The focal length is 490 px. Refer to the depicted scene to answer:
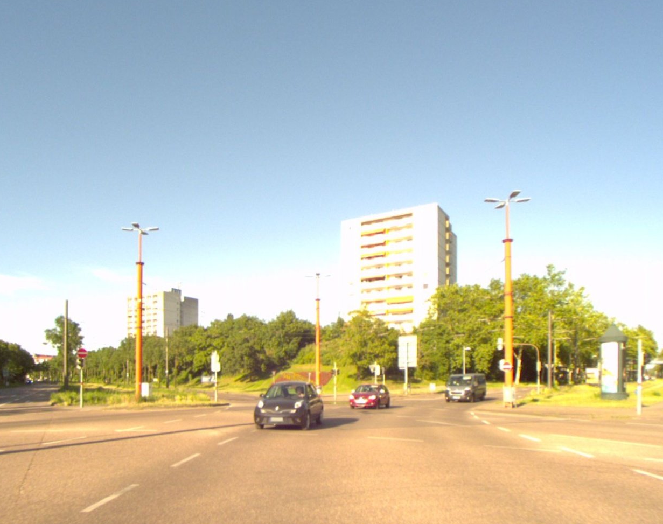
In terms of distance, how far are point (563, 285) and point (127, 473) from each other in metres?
56.4

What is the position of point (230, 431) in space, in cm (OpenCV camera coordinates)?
(-321, 525, 1447)

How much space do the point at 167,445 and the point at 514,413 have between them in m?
23.1

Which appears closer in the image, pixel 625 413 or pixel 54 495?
pixel 54 495

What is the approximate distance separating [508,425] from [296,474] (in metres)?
15.6

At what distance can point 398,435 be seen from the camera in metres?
15.3

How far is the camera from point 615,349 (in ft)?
115

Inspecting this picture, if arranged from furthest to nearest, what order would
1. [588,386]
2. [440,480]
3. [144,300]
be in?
[588,386] → [144,300] → [440,480]

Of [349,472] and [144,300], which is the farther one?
[144,300]

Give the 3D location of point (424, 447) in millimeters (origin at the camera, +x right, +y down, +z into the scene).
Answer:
(2434, 4847, 12519)

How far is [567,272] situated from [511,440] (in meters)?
45.9

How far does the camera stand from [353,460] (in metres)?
10.00

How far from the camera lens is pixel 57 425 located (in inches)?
646

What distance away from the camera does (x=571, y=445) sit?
14.2m

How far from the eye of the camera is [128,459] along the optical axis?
9308mm

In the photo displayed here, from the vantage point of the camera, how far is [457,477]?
8.30 metres

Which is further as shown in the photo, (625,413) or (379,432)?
(625,413)

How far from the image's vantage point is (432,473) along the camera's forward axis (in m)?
8.67

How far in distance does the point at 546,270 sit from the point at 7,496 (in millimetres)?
58518

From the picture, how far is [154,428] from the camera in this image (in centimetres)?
1493

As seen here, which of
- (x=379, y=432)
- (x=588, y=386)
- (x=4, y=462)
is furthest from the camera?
(x=588, y=386)

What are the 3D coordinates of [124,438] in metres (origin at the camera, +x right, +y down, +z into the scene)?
(-5.91, 4.89, 12.71)

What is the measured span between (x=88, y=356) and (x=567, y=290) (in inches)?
1925
